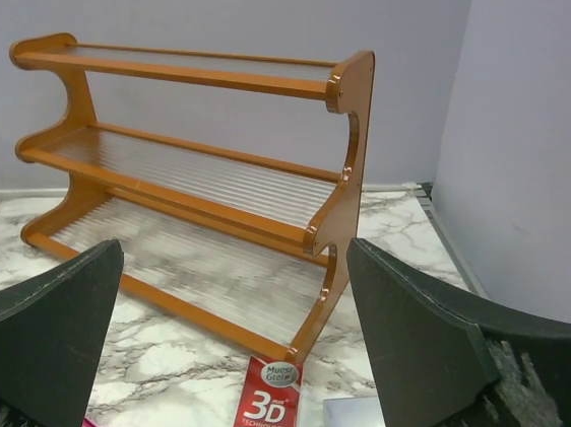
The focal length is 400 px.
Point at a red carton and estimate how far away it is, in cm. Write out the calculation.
Pixel: (267, 412)
Edge pixels: (241, 396), (298, 403)
Apparent span = √((298 - 241)² + (403 - 396)²) = 57 px
Actual span ≈ 5.3 cm
Distance from the camera = focal length · actual span / apparent span = 400 · 5.3 / 57 = 37.2 cm
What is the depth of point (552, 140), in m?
0.446
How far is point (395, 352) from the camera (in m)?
0.101
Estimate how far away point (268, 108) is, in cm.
72.3
